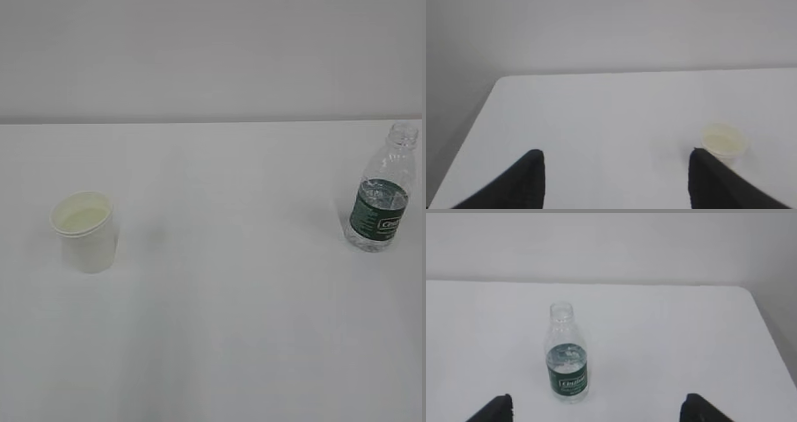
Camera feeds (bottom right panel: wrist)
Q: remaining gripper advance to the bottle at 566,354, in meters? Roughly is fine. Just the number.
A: 0.28
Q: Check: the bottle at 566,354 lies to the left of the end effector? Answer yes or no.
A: Yes.
